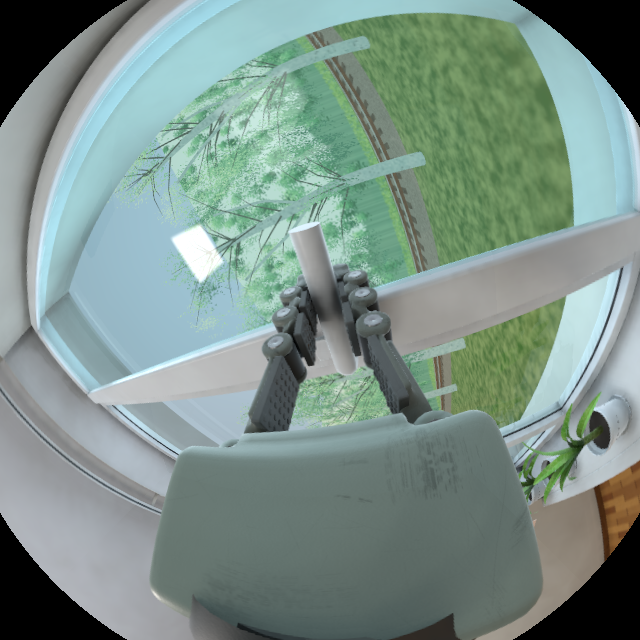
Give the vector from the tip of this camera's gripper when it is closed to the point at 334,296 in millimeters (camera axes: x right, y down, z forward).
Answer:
(4, 4, -18)

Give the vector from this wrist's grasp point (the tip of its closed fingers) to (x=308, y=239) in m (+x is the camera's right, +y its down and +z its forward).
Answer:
(-0.010, -0.023, -0.039)

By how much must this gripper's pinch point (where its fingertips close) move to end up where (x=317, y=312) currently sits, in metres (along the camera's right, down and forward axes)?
(-0.006, 0.013, -0.010)

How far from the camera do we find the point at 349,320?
0.099 m

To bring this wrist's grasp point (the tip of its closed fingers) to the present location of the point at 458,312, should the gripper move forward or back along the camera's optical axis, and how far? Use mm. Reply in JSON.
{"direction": "forward", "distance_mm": 31}

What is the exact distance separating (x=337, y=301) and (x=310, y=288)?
0.018m

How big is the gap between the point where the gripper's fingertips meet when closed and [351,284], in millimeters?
26

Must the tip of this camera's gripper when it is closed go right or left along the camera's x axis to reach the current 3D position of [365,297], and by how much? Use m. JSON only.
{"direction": "right", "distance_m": 0.018}

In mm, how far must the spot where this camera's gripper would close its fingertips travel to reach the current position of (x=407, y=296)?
74

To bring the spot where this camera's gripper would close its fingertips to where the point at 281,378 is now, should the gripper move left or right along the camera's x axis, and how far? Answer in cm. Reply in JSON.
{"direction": "left", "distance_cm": 2.0}

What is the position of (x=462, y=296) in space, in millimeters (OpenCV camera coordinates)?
(125, -21, 169)

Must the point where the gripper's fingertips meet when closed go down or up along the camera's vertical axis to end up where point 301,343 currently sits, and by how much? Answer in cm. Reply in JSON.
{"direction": "down", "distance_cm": 2.9}

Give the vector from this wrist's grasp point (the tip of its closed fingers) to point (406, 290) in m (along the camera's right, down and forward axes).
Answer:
(0.067, -0.006, 0.027)

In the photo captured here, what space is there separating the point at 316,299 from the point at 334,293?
11 millimetres

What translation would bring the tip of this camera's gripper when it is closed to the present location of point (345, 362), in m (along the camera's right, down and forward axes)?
(0.014, 0.048, 0.011)

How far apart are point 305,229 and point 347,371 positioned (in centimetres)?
10.6

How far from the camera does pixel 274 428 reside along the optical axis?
75 mm

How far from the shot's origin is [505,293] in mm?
160

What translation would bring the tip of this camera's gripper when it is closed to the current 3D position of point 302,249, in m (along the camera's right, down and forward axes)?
(-0.013, -0.019, -0.036)

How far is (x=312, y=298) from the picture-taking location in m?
0.134
